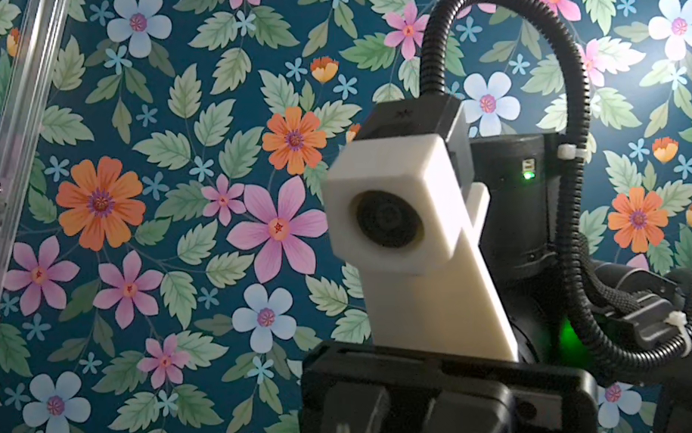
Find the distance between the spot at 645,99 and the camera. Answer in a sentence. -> The depth of the spot at 645,99 is 73.7 cm.
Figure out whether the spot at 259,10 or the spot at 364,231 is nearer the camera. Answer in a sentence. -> Out of the spot at 364,231 and the spot at 259,10, closest to the camera is the spot at 364,231.
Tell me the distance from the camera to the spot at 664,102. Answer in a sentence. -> The depth at the spot at 664,102 is 73.8 cm.
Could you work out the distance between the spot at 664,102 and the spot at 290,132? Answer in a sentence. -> The spot at 664,102 and the spot at 290,132 sit about 54.5 cm from each other.
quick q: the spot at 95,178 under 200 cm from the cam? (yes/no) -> Yes
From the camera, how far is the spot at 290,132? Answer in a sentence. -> The spot at 290,132 is at a depth of 71.2 cm.
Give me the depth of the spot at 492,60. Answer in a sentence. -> The camera is separated from the spot at 492,60 by 72.7 cm.
